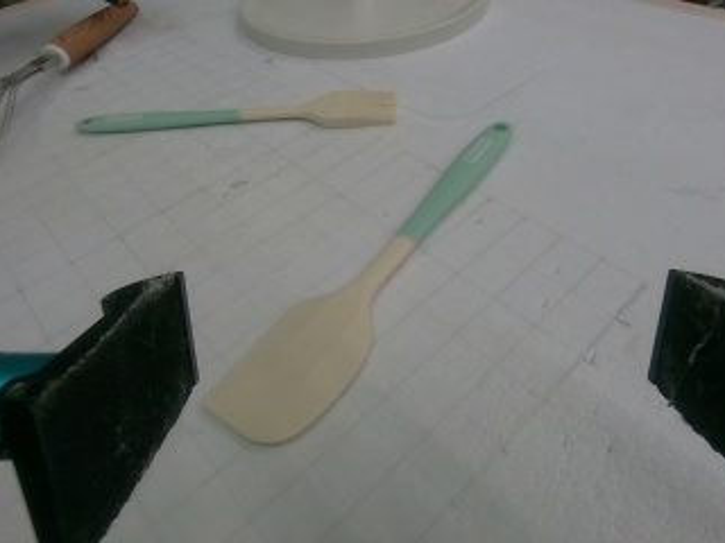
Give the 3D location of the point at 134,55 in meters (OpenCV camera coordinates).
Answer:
(-0.180, -0.171, 0.390)

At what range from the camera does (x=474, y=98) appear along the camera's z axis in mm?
301

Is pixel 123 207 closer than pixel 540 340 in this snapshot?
No

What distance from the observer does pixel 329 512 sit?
150 millimetres

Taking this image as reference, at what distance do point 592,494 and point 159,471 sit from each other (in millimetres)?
137

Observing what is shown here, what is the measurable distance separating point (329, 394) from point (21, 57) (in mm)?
421

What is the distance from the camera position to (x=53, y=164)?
0.964 feet

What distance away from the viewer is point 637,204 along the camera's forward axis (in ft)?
0.743

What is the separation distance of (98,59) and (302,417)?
1.189 ft

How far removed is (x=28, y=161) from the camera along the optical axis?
299 mm

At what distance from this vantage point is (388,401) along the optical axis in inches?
6.77

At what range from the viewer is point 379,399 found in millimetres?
173

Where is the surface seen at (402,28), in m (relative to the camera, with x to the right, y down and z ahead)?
(0.029, -0.175, 0.353)

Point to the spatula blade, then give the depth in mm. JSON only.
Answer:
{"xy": [309, 363], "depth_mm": 184}

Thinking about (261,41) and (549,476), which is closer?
(549,476)

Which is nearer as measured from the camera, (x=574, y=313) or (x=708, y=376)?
(x=708, y=376)

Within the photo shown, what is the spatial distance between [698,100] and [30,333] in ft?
1.188

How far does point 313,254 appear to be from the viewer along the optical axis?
0.224 meters
